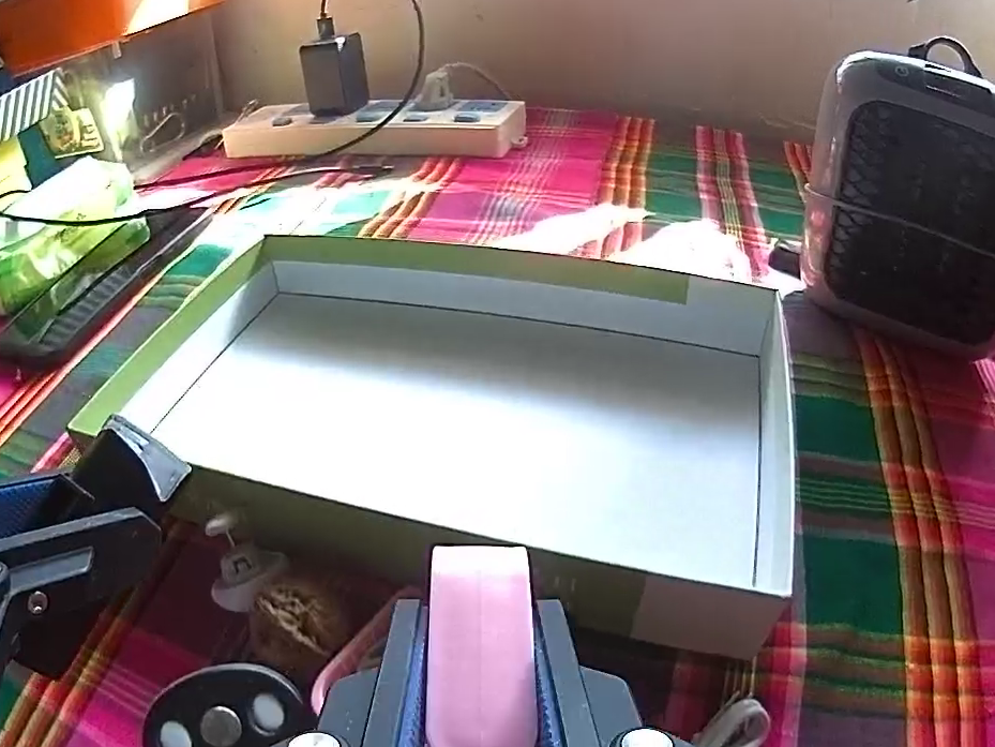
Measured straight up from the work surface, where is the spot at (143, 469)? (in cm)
Roughly 7.0 cm
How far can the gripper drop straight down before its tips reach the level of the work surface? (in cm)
Roughly 5.2 cm
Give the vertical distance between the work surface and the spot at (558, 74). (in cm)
Roughly 2.7 cm
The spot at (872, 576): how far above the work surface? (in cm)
Roughly 0.0 cm
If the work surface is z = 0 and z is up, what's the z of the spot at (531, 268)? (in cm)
Roughly 2.9 cm
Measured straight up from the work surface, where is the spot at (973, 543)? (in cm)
Roughly 0.0 cm
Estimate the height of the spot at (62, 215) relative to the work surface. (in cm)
Roughly 4.1 cm
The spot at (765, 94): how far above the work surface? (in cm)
Roughly 3.2 cm
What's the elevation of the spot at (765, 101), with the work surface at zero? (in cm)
Roughly 2.5 cm
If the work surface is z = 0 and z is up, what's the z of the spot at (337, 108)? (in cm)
Roughly 3.1 cm
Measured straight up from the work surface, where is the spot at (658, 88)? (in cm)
Roughly 2.2 cm
